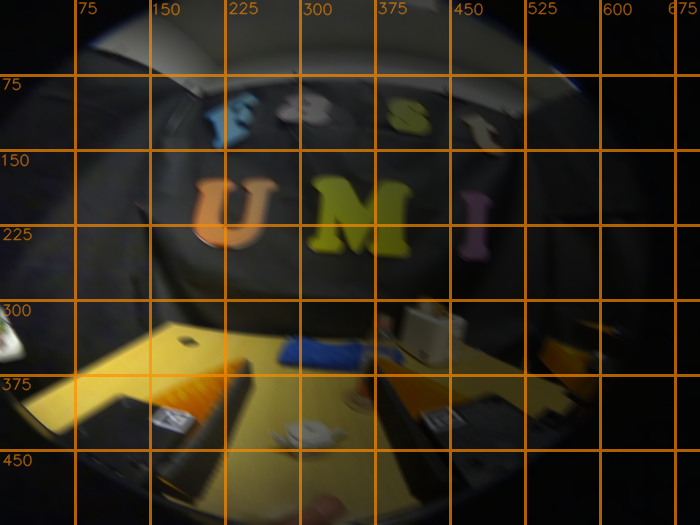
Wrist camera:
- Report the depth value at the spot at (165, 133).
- Its depth is about 61 centimetres.
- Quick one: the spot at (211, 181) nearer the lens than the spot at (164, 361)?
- No
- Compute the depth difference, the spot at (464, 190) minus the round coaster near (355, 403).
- 43 centimetres.
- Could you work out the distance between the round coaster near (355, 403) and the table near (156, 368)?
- Looks like 46 centimetres.
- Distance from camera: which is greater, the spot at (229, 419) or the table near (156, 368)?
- The table near (156, 368) is the more distant one.
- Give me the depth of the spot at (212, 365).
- I'd estimate 45 centimetres.
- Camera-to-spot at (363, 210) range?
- Depth: 78 centimetres.
